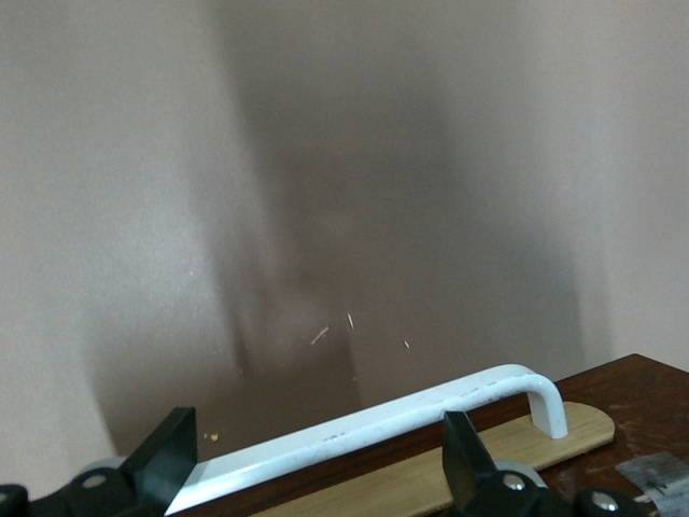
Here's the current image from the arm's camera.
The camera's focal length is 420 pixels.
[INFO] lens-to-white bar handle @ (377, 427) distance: 6 in
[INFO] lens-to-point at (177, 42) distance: 10 in
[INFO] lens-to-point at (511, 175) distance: 12 in
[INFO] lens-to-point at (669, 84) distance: 13 in
